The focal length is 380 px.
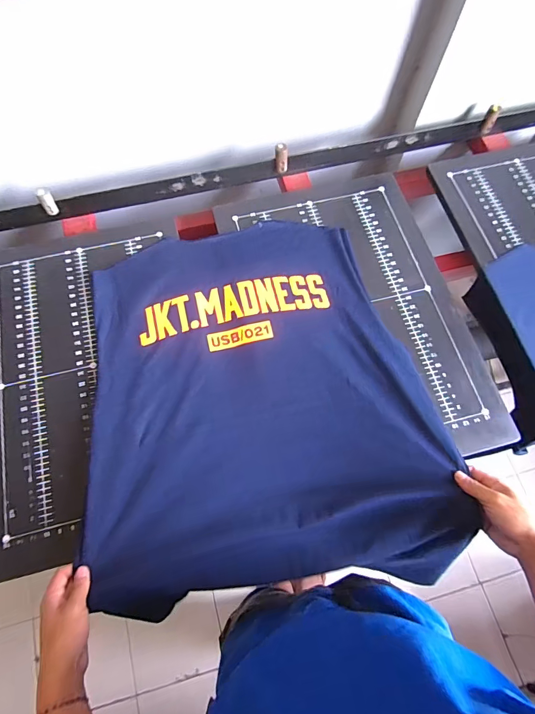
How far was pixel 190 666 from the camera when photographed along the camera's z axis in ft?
4.281

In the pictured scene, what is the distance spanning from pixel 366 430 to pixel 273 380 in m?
0.176

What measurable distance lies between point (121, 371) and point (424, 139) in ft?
2.745

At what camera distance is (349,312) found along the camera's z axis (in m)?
0.719

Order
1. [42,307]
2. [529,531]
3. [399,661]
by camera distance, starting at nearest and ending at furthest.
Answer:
[399,661]
[529,531]
[42,307]

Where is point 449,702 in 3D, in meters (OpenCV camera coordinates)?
(0.131, 0.249, 0.265)

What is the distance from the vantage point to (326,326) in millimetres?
704

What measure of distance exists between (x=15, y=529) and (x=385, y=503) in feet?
1.908

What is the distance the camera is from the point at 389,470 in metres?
0.576

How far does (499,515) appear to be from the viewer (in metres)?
0.502

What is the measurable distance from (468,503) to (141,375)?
55.8 centimetres

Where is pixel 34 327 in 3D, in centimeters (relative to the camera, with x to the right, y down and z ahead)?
(-43.8, -5.4, 69.8)

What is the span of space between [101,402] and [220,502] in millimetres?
262

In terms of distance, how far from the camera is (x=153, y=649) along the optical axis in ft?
4.280

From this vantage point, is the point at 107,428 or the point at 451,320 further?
the point at 451,320

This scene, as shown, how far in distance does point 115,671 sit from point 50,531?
1083mm

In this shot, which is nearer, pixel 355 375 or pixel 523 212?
pixel 355 375

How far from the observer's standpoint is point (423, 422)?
1.979 ft

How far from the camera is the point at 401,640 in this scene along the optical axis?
0.351 meters

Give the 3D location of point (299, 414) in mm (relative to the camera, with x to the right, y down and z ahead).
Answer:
(53, 98, 636)

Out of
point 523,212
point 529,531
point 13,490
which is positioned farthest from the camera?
point 523,212

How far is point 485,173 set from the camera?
87.6cm

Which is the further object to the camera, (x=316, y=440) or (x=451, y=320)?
(x=451, y=320)
